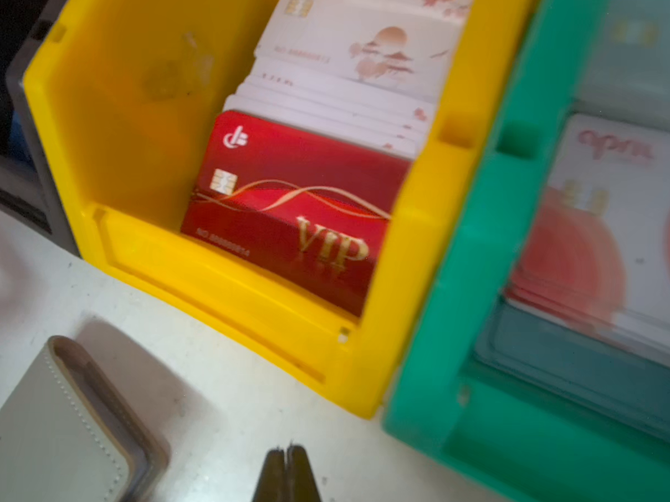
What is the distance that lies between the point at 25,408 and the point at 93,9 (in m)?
0.138

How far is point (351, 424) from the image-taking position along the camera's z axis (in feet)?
0.439

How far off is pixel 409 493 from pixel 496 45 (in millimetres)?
122

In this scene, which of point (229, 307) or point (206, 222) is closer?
point (229, 307)

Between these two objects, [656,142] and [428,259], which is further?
[656,142]

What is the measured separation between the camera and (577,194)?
0.406 feet

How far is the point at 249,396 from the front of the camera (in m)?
0.142

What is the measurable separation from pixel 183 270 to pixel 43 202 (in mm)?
69

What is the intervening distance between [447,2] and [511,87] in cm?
10.4

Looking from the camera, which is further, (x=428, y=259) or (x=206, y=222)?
(x=206, y=222)

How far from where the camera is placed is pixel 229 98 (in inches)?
6.29

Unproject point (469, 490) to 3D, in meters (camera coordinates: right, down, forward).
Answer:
(0.041, 0.071, 0.124)

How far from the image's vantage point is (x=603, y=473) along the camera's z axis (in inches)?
3.34

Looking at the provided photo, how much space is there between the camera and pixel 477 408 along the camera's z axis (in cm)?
8.9

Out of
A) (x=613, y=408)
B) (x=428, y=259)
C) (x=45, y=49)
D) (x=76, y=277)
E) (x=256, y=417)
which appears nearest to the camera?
(x=428, y=259)

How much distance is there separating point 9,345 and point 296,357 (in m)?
0.161

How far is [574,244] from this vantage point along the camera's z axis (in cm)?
12.0

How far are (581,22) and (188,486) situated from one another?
0.170 m

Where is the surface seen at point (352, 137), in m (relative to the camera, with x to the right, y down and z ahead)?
(0.005, -0.040, 0.145)

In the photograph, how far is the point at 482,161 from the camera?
68mm

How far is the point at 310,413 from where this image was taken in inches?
5.39

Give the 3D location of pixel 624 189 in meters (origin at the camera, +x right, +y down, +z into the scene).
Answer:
(0.084, -0.017, 0.122)

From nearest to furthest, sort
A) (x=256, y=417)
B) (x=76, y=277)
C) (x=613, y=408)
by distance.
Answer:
(x=613, y=408) < (x=256, y=417) < (x=76, y=277)
